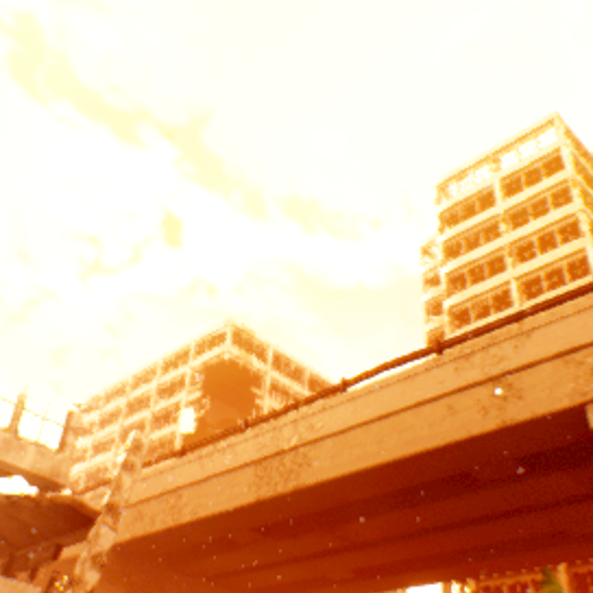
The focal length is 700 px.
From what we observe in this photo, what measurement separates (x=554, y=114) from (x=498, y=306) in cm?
1420

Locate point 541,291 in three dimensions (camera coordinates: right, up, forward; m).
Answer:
(15.85, 0.25, 46.80)

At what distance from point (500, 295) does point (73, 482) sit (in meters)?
48.9

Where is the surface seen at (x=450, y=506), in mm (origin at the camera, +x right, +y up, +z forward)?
(5388, -7548, 25142)

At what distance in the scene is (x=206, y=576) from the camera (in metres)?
35.0

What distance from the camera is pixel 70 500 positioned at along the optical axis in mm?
18082

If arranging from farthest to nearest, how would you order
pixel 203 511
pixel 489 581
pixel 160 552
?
pixel 489 581 → pixel 160 552 → pixel 203 511

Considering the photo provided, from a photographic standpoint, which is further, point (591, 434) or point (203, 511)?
point (203, 511)

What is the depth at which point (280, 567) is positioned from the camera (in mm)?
32297

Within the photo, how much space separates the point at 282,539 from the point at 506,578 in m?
14.1

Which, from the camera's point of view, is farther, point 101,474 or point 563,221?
point 101,474

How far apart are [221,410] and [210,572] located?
34469mm

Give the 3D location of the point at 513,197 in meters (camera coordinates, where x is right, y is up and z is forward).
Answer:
(14.79, 6.74, 49.45)

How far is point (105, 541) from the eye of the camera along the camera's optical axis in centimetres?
1808

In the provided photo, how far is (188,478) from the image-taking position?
29.0m

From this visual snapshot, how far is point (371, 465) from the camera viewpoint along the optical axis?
2289cm

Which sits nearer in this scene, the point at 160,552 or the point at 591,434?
the point at 591,434

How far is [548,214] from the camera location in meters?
46.5

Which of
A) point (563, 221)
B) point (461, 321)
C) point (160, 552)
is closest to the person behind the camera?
point (160, 552)

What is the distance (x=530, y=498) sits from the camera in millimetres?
24086

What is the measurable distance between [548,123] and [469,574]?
32712 mm

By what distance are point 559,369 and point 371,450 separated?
6.59 meters

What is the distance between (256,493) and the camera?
26.1 meters
